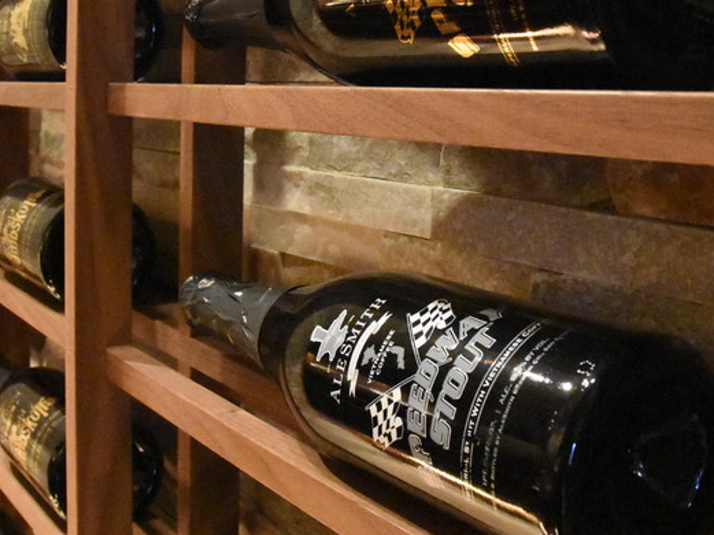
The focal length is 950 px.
Q1. Estimate how far from the lens pixel (114, 56) is. (in mm) Tell me briefly.
A1. The depth is 648 mm.

Q2. What's the camera depth reading for the wine bottle label at (448, 398), in mm? Tell me briefly.
A2. Estimated at 417 mm.

Q3. I need to know which is nearer the camera, pixel (591, 113) or the bottle neck at (229, 309). Tell me briefly.
A3. Pretty sure it's pixel (591, 113).

Q4. Between pixel (522, 24) and pixel (632, 180), which is at greater depth? Tell me briefly.
A4. Pixel (632, 180), it's more distant.

Q5. Report the depth value at the horizontal wooden rail at (494, 117). (in mm) Tell me briefly.
A5. Looks like 376 mm.

